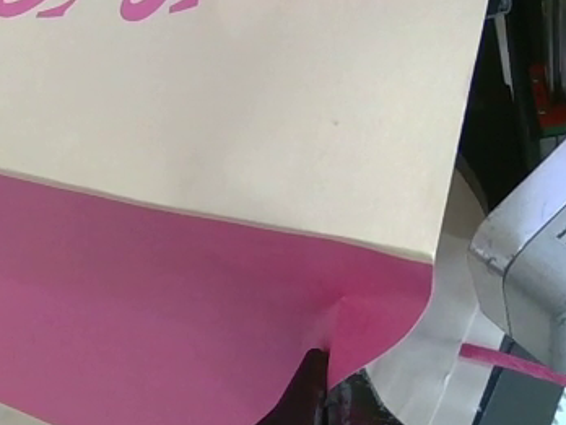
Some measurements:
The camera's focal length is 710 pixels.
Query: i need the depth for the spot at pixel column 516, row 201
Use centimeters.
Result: 12.8 cm.
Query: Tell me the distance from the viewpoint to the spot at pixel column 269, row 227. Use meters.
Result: 0.108 m.
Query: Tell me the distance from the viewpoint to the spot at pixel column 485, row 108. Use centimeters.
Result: 22.3 cm.
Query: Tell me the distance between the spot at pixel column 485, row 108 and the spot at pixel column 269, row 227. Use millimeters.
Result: 137 mm.
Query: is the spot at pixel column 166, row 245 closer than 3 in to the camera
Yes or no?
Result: No.
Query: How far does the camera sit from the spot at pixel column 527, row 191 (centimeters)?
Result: 12.9 cm.
